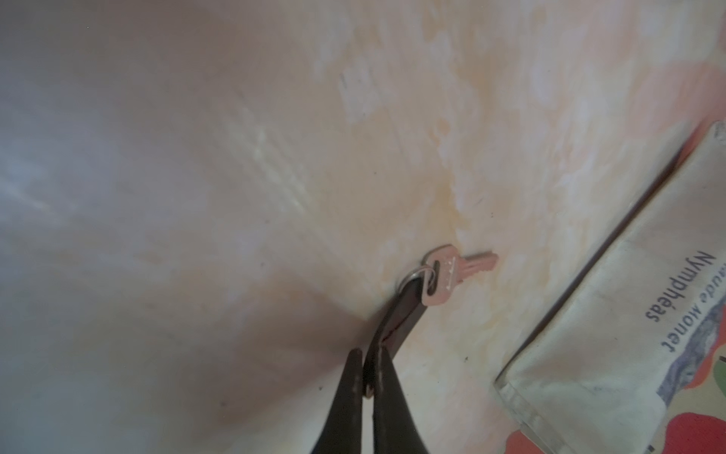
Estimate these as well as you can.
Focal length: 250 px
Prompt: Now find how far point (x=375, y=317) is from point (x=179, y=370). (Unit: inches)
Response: approx 2.5 inches

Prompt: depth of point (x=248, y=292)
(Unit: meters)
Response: Its depth is about 0.067 meters.

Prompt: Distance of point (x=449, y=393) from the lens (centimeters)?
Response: The depth is 17.9 centimeters.

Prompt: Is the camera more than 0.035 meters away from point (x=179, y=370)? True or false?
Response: true

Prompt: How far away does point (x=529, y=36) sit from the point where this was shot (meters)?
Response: Its depth is about 0.088 meters.

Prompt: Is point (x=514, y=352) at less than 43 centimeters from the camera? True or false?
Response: true

